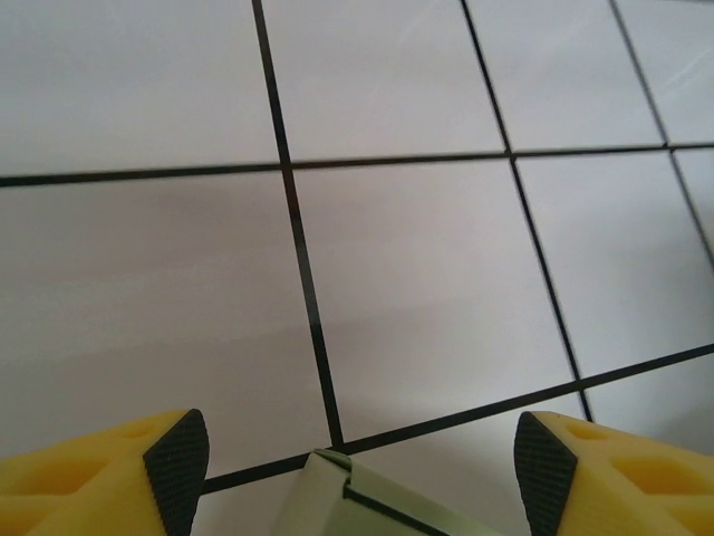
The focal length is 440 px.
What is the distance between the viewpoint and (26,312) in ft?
0.414

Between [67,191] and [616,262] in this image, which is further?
[616,262]

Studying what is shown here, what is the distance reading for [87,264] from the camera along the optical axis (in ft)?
0.440

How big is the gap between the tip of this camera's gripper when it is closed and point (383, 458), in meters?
0.058

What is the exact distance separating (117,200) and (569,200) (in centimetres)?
18.2

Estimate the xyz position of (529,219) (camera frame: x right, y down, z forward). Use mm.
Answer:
(74, -22, 187)

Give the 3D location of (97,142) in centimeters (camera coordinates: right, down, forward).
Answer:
(-8.5, -4.2, 14.4)

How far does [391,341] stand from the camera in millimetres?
156

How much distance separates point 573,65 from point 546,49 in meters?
0.017

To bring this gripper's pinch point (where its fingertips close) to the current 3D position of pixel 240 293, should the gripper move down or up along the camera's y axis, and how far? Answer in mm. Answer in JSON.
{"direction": "up", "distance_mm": 27}

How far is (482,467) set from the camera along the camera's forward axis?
15.3 centimetres

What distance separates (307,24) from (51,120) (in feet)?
0.336

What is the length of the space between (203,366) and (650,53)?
0.918ft

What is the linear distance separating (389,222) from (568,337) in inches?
3.40

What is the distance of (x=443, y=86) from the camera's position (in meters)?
0.193

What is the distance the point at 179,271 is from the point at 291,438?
0.064 metres

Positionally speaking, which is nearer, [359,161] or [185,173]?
[185,173]

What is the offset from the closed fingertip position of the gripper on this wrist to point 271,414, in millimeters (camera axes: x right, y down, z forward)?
(-28, 11, 44)

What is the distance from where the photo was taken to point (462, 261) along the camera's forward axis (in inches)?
6.78

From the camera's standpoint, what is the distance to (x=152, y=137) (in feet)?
0.493

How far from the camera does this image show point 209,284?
0.469ft

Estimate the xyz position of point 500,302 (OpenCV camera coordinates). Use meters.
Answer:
(0.057, 0.012, 0.173)

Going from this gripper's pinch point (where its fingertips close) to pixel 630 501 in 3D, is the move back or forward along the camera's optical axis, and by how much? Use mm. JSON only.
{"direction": "back", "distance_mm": 36}

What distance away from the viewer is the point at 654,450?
7.1 centimetres

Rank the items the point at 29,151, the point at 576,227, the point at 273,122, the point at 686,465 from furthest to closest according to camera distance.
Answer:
the point at 576,227 > the point at 273,122 > the point at 29,151 > the point at 686,465

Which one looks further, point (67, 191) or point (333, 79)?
point (333, 79)

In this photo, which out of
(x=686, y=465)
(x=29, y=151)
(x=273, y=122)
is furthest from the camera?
(x=273, y=122)
